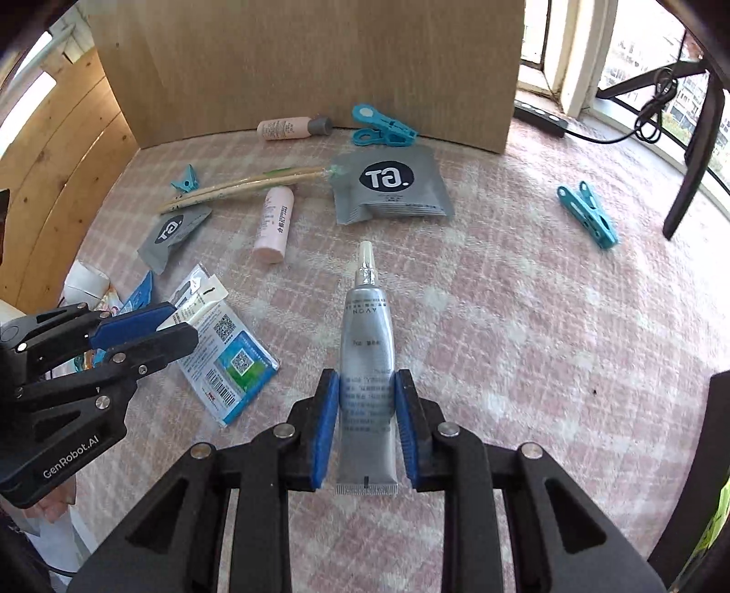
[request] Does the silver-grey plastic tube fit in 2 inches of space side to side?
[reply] yes
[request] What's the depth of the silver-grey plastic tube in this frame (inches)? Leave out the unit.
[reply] 5
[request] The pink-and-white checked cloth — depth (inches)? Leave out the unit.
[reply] 5
